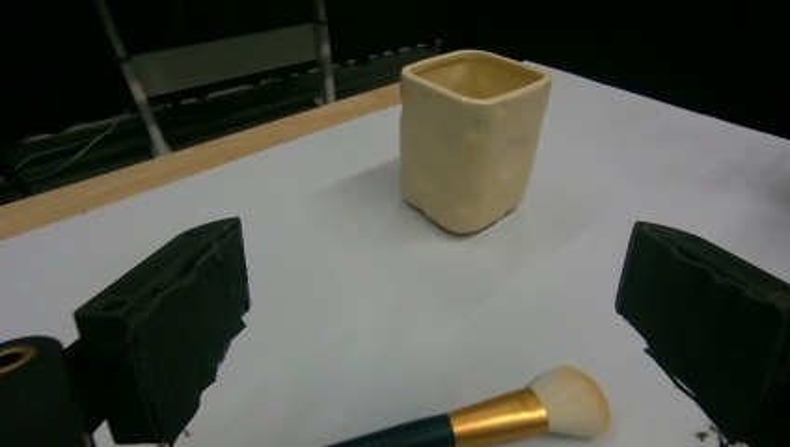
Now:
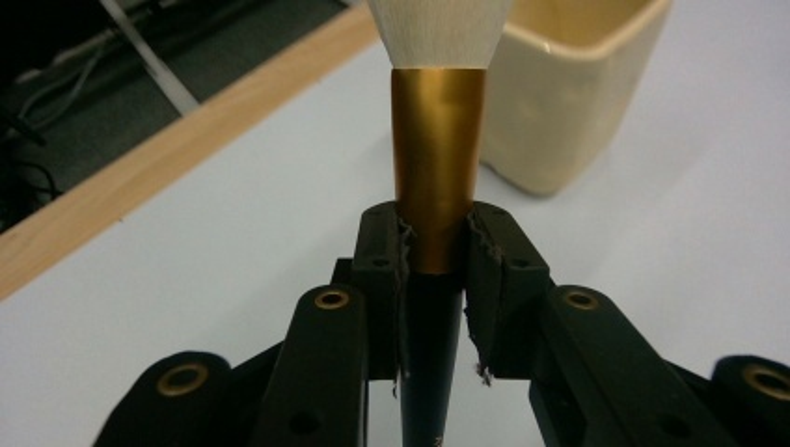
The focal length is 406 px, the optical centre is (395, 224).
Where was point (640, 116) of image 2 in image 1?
[549, 193]
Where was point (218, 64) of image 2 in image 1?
hidden
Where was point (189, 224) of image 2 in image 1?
[145, 223]
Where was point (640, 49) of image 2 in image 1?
[526, 114]
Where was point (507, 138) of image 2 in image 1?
[430, 177]
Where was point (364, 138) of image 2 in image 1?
[320, 181]
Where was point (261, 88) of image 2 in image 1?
[245, 142]
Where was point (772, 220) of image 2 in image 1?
hidden
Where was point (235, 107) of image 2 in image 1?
[218, 152]
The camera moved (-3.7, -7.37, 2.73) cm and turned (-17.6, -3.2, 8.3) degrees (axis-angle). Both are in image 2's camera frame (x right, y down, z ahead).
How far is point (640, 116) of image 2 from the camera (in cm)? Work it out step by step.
In image 1: (549, 193)
Lens distortion: small
Without the rotation = (549, 193) rotated by (17.6, 3.2, -8.3) degrees = (574, 31)
Parallax in y = 31 - 116 = -85 px
Pixels from centre = 31 - 224 = -193 px
Depth = (focal length * move down - pixels from centre * move ahead) / parallax = (406 * (-7.37) - (-193) * 2.73) / (-85) = (-2992.22 - (-526.89)) / (-85) = -2465.33 / (-85) = 29.0 cm
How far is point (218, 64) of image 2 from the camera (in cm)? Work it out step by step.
In image 1: hidden, so can't triangulate
Estimated depth ~ 153.8 cm
